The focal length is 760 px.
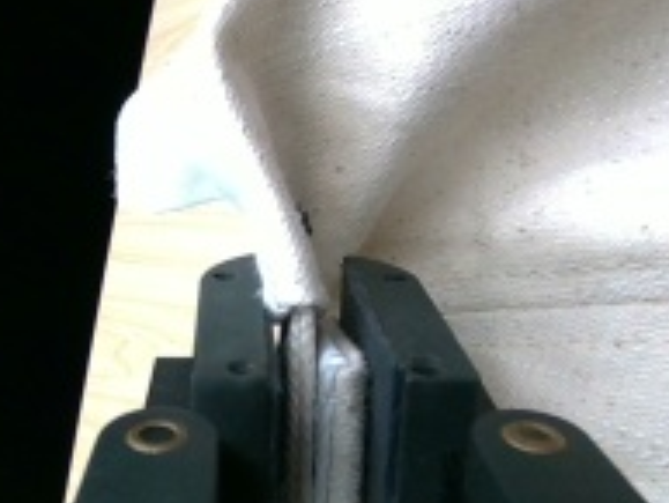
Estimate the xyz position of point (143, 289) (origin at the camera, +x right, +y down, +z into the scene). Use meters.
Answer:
(-0.139, 0.028, 0.533)

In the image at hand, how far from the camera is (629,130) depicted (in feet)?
0.523

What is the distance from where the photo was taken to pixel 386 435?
81mm

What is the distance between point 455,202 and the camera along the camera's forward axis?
0.508 ft

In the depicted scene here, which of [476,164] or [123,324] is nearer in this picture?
[476,164]

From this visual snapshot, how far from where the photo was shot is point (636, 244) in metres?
0.159

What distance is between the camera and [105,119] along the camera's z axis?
1.239 metres

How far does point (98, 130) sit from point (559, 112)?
3.861ft

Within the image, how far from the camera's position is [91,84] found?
3.991 ft

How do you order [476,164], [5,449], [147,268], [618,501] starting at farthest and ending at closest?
1. [5,449]
2. [147,268]
3. [476,164]
4. [618,501]

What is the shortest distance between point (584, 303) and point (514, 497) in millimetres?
107

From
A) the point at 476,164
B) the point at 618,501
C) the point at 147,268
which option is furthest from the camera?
the point at 147,268

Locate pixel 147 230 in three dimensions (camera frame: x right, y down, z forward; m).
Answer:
(-0.139, -0.015, 0.544)

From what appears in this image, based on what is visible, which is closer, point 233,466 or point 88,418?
point 233,466

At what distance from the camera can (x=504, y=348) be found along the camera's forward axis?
0.168 metres

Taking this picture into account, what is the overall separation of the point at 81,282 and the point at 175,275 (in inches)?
30.12

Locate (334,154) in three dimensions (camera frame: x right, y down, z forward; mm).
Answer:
(0, -16, 125)

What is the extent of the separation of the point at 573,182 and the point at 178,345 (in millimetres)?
376

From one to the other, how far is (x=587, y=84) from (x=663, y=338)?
0.174 feet

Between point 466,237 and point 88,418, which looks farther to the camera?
point 88,418

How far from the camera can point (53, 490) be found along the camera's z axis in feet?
3.892

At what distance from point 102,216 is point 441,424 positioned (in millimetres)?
1231

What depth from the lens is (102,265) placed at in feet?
4.073
